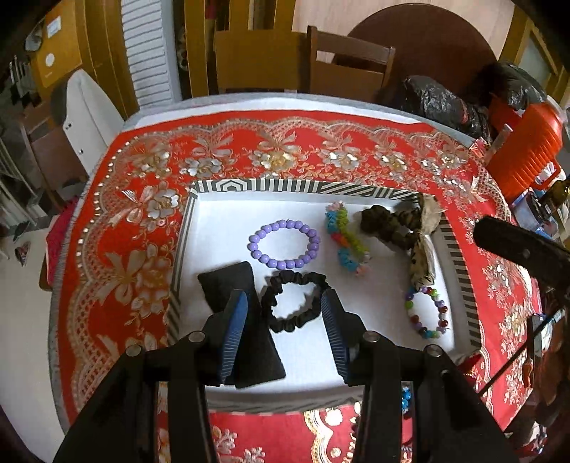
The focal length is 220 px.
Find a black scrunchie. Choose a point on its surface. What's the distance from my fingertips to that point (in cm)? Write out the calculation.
Where the fingertips would meet: pixel (285, 296), depth: about 13.1 cm
Black scrunchie: pixel (276, 323), depth: about 18.8 cm
Ahead = object depth - fingertip depth = 18.8 - 13.1 = 5.7 cm
Right of the fingertips: about -0.8 cm
Down from the fingertips: about 4.2 cm
Straight-line distance = sqrt(ahead^2 + right^2 + down^2) = sqrt(5.7^2 + (-0.8)^2 + 4.2^2) = 7.1 cm
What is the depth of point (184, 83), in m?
0.814
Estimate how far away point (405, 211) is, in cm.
25.4
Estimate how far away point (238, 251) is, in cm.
22.7
